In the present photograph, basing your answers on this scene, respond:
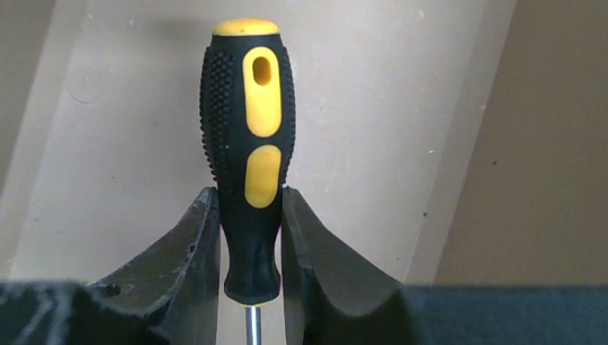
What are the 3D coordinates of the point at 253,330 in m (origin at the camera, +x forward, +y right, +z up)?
(0.157, -0.016, -0.050)

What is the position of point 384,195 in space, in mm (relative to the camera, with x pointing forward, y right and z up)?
(229, 36, -10)

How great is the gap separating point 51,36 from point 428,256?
0.627 ft

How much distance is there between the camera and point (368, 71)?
8.69 inches

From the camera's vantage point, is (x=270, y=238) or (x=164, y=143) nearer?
(x=270, y=238)

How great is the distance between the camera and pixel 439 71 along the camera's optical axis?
22.7 cm

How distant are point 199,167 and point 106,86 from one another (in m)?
0.05

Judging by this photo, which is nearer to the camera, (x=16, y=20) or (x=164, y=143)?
(x=16, y=20)

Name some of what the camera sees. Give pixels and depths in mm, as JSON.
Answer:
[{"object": "screwdriver", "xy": [250, 124], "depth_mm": 124}]

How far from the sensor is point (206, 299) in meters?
0.09

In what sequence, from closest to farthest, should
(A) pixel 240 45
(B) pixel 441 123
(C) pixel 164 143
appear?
(A) pixel 240 45
(C) pixel 164 143
(B) pixel 441 123

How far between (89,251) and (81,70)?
7.8 centimetres

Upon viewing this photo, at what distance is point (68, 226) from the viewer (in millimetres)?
201

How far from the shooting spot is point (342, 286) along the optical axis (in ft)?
0.26

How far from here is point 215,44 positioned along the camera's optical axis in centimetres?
12.4

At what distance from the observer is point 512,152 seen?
20.3 cm

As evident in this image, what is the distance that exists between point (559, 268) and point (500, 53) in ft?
0.35

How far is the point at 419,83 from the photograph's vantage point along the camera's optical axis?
0.23 metres
